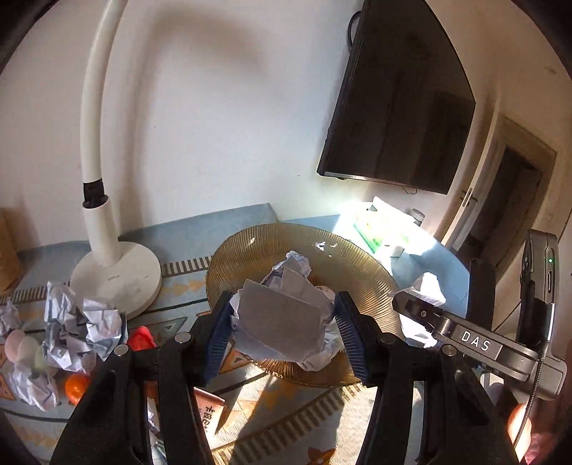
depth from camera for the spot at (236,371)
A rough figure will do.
That's 21 centimeters.
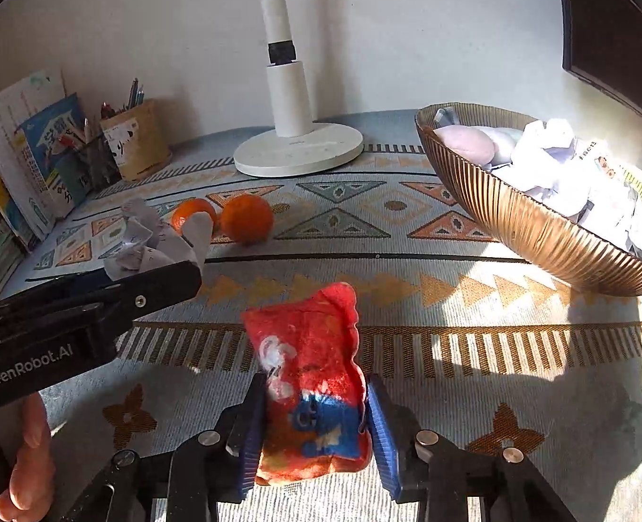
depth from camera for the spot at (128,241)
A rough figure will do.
That's 13 centimeters.
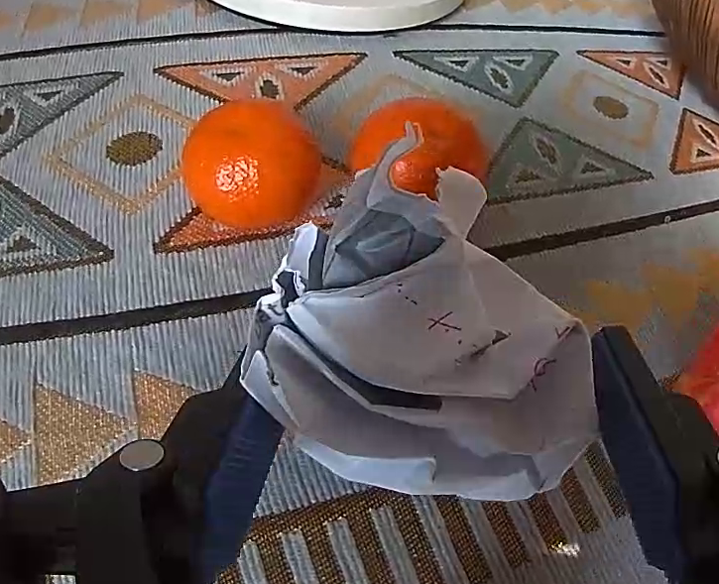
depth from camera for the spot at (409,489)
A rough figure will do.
That's 10 centimeters.
